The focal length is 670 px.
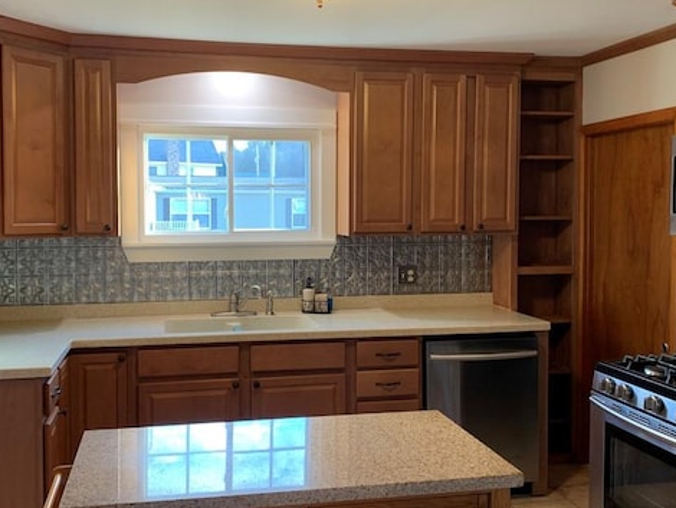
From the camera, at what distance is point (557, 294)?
425cm

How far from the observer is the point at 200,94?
364 centimetres

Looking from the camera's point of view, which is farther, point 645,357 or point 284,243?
point 284,243

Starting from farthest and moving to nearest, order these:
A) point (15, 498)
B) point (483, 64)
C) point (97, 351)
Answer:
1. point (483, 64)
2. point (97, 351)
3. point (15, 498)

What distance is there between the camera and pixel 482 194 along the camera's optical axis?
3804mm

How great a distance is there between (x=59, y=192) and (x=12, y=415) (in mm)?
1184

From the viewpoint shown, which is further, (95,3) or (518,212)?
(518,212)

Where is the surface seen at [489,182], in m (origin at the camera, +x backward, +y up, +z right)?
(-3.81, 0.40, 0.85)

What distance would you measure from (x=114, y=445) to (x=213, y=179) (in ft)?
7.35

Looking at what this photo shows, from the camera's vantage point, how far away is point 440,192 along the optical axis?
376 cm

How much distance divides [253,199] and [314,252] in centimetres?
47

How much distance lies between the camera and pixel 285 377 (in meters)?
3.30

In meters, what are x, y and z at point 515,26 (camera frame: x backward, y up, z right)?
(-3.19, 1.07, 0.83)

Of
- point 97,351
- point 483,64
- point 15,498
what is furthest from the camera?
point 483,64

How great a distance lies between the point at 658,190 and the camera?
3547 millimetres

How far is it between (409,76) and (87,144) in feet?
5.73

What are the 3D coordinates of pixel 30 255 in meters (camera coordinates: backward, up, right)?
(-3.52, -0.01, -1.66)

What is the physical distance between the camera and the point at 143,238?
12.0ft

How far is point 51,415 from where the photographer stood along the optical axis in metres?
2.61

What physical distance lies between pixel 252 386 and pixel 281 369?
16 cm

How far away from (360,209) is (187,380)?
130cm

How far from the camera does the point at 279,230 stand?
388 cm

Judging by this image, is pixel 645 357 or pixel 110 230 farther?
pixel 110 230
